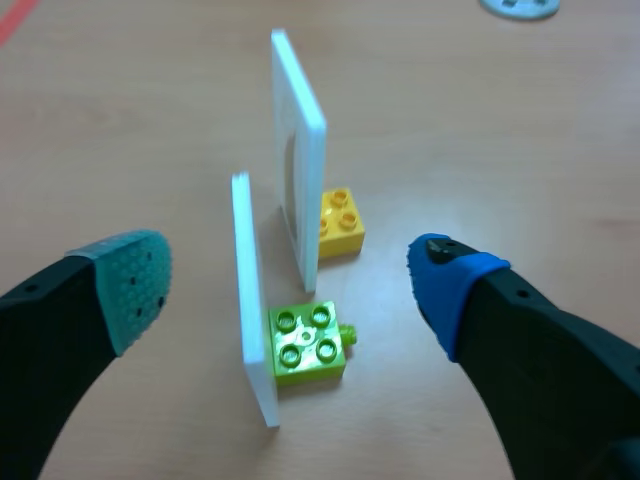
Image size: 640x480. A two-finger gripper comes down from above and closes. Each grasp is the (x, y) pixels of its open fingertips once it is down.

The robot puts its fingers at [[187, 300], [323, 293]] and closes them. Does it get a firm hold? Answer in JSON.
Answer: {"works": true}

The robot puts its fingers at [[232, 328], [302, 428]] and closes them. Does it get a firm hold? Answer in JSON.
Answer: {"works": false, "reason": "finger_hits_object"}

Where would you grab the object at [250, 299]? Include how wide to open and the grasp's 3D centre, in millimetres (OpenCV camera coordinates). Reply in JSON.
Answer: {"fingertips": [[216, 304], [297, 294]], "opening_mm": 29, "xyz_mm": [-25, 22, 142]}

